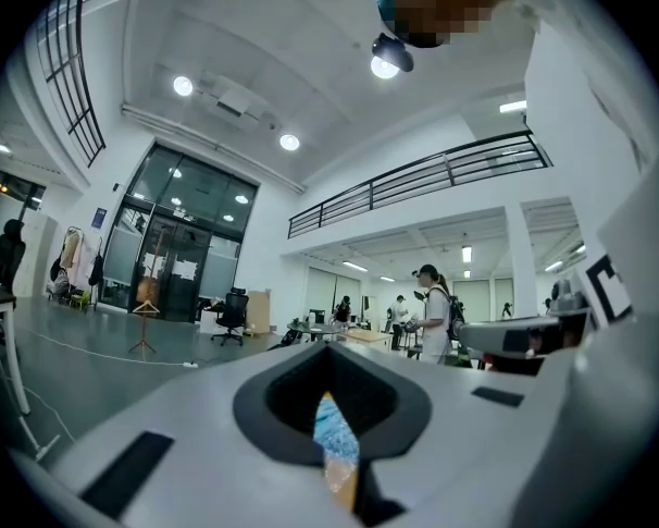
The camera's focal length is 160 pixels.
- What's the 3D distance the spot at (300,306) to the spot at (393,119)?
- Around 5.718 m.
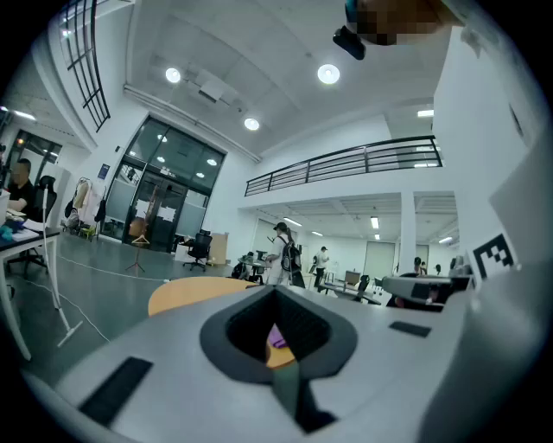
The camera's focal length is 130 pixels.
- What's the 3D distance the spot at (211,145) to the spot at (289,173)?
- Around 3.413 m.
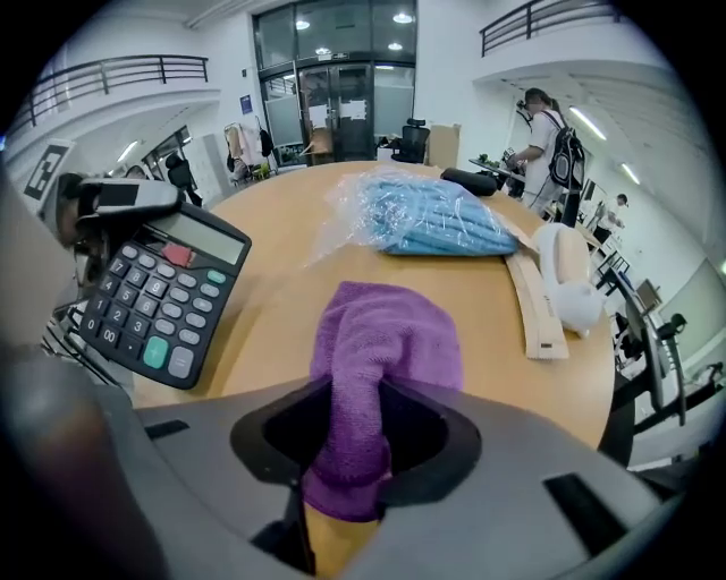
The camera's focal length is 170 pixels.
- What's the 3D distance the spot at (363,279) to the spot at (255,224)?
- Around 0.247 m.
